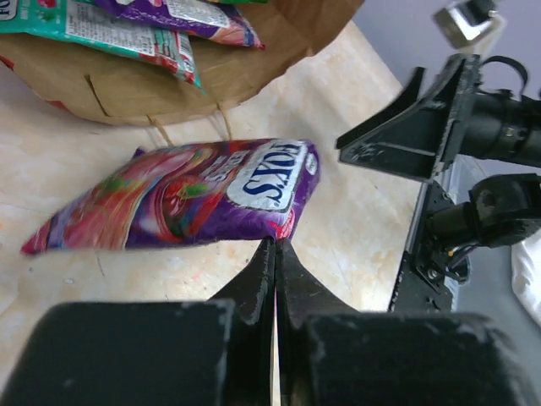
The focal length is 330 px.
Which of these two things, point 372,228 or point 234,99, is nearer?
point 234,99

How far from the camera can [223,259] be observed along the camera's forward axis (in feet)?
0.97

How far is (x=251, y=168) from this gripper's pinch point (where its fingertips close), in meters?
0.05

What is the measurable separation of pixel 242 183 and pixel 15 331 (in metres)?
0.17

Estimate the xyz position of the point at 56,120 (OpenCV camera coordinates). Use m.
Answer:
(-0.166, -0.063, 0.247)

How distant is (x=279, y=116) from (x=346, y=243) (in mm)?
173

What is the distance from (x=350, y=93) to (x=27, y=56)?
418 mm

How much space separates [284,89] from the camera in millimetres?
421

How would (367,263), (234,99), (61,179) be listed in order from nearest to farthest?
(61,179) < (234,99) < (367,263)

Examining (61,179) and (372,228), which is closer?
(61,179)

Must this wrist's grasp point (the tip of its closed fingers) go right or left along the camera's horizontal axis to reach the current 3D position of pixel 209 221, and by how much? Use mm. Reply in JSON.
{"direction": "left", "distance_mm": 31}

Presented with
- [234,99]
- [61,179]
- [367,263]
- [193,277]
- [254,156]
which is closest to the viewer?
[254,156]

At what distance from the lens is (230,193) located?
0.16m

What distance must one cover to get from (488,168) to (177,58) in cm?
72.6

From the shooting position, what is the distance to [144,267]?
252 millimetres

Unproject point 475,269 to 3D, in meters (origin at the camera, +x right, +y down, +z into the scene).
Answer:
(0.352, 0.116, 0.574)

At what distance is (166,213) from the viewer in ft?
0.54

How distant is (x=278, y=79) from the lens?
42.0 centimetres

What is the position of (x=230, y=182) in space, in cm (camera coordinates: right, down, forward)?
(-2.2, -1.1, 16.7)

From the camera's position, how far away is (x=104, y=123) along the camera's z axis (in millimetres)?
269

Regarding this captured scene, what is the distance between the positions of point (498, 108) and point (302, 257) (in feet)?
0.74

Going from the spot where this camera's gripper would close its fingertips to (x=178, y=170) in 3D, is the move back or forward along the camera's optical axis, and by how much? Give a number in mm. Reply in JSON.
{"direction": "forward", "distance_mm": 43}

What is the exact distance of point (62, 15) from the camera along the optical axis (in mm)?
224

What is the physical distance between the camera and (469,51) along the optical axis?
0.28m

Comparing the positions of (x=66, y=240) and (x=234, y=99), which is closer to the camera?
(x=66, y=240)

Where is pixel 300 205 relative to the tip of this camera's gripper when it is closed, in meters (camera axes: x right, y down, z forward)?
(0.011, -0.018, 0.009)

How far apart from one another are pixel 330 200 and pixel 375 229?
0.09 m
